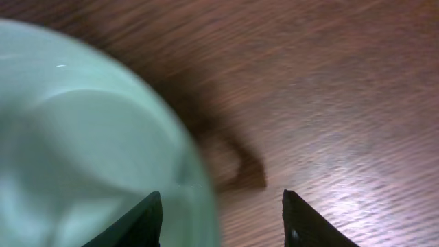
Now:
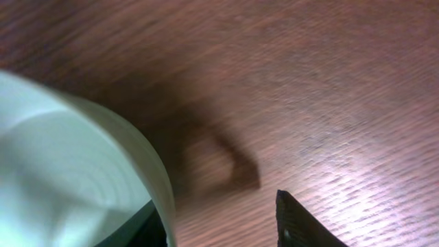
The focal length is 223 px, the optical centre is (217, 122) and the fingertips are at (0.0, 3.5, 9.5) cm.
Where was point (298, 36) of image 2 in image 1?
[357, 41]
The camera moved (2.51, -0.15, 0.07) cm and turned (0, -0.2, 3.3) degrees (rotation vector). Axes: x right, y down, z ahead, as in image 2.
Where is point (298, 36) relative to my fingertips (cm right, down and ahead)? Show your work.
In image 1: (357, 41)
Lens distortion: small
Without the rotation = (357, 41) rotated by (0, 0.2, -3.3) degrees = (353, 33)
Parallax in x = 353 - 298 = 55 px
Pixels from centre = 353 - 217 = 136 px
Depth = (focal length * move right - pixels from centre * move ahead) / parallax = (223 * 2.51 - 136 * 0.07) / 55 = (559.73 - 9.52) / 55 = 550.21 / 55 = 10.0 cm
Right of the camera = (x - centre x) * depth / focal length = (298 - 217) * 10.0 / 223 = 3.6 cm
Down from the camera = (y - centre y) * depth / focal length = (36 - 122) * 10.0 / 223 = -3.9 cm
Offset = (right, down, depth) - fingertips = (3.6, -3.9, 10.0) - (0.0, 3.5, 9.5) = (3.6, -7.4, 0.5) cm
Would the fingertips close on that exact spot? no
